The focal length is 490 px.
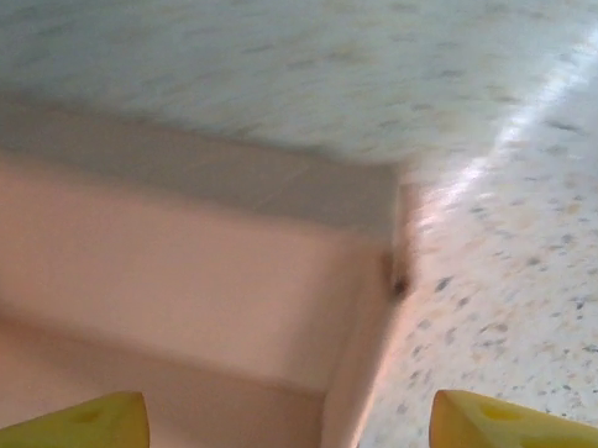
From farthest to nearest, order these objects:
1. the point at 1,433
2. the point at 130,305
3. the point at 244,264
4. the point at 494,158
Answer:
1. the point at 130,305
2. the point at 244,264
3. the point at 494,158
4. the point at 1,433

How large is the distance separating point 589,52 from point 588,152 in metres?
0.02

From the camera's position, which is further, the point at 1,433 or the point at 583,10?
the point at 583,10

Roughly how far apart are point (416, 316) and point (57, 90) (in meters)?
0.12

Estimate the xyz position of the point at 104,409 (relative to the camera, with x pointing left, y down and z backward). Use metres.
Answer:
(0.033, 0.032, -0.080)

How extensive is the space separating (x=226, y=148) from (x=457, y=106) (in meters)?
0.06

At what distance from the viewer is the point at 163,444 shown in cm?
16.4

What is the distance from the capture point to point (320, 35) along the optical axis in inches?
4.33

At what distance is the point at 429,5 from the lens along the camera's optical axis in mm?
103

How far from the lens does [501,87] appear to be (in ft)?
0.36

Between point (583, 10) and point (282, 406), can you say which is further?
point (282, 406)

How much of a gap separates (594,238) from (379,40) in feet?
0.25

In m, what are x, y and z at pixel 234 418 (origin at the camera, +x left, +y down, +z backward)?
(0.024, 0.072, -0.174)

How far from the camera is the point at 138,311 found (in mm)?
177

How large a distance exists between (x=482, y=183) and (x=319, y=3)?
5.9cm

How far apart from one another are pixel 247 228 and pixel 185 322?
0.175 feet

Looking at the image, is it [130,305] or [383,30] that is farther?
[130,305]

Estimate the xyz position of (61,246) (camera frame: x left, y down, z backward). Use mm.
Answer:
(82, 8, -164)

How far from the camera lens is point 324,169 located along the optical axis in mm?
124

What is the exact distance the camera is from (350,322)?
15.9 cm

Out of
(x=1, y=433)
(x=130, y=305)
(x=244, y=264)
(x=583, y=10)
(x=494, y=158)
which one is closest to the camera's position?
(x=1, y=433)

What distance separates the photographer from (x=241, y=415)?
17.5cm

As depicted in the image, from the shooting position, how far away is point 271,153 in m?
0.13
